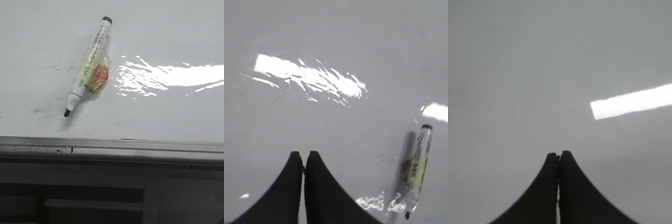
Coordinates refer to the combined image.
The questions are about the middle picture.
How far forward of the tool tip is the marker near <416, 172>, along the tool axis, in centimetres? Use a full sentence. Depth-wise, along the approach, the marker near <416, 172> lies in front of the fingers by 14.7 cm.
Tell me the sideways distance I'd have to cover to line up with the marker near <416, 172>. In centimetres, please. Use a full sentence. The horizontal offset in the image from the tool tip to the marker near <416, 172> is 14.4 cm right.
